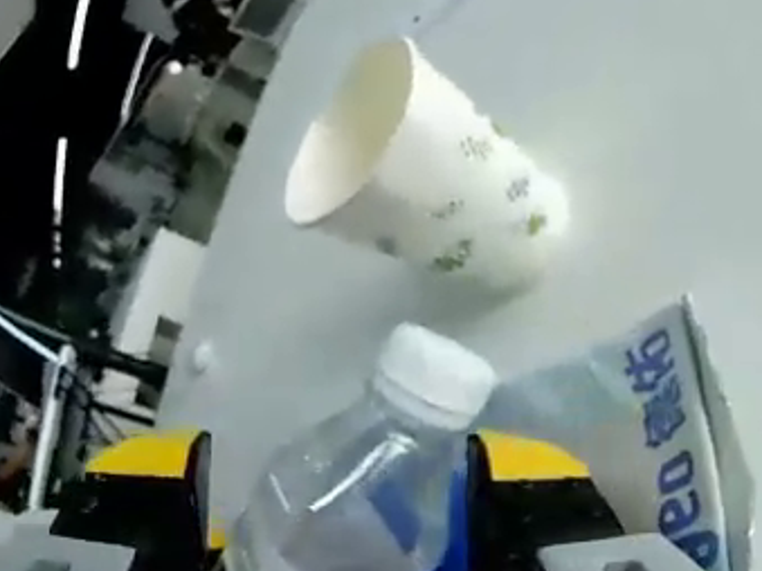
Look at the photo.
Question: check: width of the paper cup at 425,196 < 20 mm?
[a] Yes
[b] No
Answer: b

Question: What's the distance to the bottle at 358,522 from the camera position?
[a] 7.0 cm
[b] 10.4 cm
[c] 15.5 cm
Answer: b

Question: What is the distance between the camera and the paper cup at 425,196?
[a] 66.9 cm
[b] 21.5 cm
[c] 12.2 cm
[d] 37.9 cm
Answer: c

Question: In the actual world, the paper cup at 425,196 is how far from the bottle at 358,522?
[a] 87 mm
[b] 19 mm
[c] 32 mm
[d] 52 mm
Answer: a

